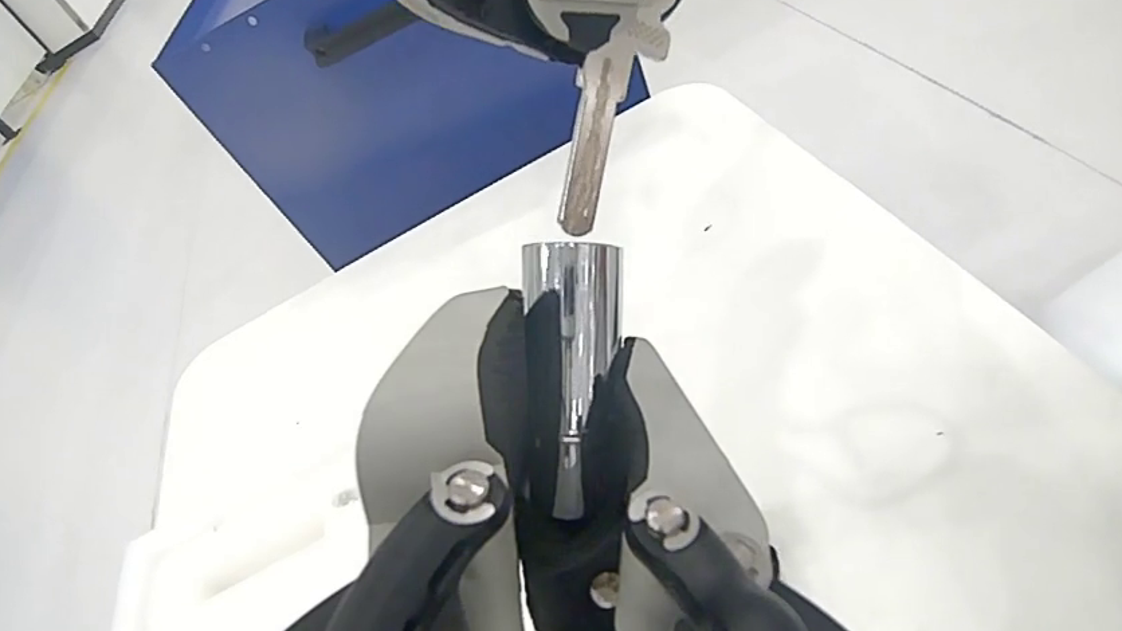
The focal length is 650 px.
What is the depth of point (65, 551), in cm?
149.3
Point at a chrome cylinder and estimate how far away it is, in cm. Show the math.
Position in the image: (572, 283)
Endpoints: (571, 240), (571, 518)
Size in pixels = 518 − 240 = 278 px
True size ≈ 5.0 cm
Distance from the camera = focal length × true size / size in pixels = 650 × 5.0 / 278 = 11.7 cm
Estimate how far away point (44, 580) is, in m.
1.456
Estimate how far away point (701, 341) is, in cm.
42.6
